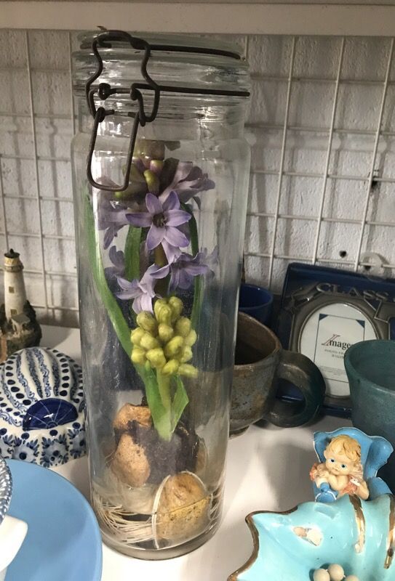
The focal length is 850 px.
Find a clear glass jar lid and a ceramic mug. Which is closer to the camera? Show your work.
Clear glass jar lid: at (164, 63), depth ≈ 46.8 cm
Ceramic mug: at (266, 376), depth ≈ 60.1 cm
Comparison: 46.8 < 60.1
Answer: clear glass jar lid
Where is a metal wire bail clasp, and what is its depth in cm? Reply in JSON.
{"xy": [108, 91], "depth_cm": 45.9}
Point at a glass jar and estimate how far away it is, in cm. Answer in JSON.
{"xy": [160, 287], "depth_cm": 49.7}
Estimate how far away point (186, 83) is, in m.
0.48
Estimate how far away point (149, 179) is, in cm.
47.9
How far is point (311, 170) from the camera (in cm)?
70.5
